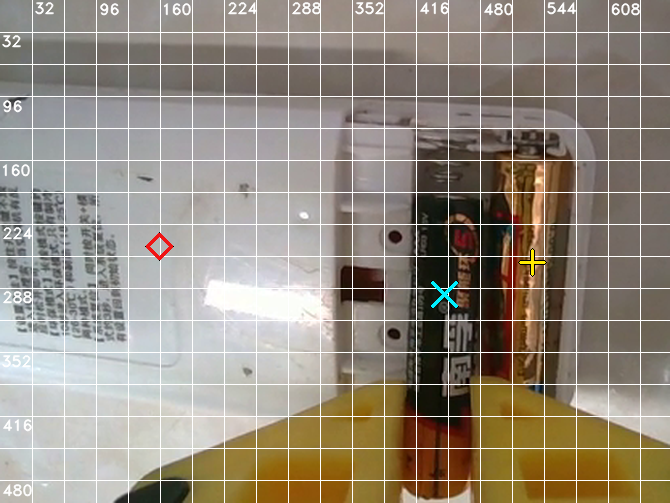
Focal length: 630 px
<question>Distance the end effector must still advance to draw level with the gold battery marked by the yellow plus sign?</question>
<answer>0.008 meters</answer>
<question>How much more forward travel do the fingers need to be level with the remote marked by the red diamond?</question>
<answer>0.014 meters</answer>
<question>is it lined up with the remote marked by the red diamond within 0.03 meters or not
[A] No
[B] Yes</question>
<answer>[A] No</answer>
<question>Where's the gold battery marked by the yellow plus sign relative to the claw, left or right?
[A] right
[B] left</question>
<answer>[A] right</answer>
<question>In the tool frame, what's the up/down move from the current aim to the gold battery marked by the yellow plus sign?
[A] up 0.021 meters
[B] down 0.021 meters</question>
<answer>[A] up 0.021 meters</answer>
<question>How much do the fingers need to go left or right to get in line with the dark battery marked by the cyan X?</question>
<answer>right 0.001 meters</answer>
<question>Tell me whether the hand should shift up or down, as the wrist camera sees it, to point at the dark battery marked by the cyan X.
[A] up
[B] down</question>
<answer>[A] up</answer>
